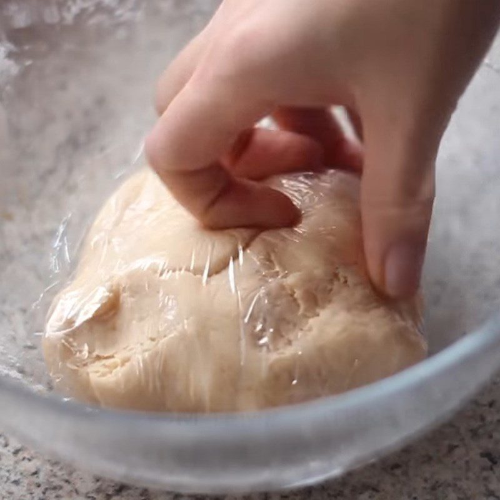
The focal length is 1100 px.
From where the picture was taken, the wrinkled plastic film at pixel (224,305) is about 32.5 centimeters away.
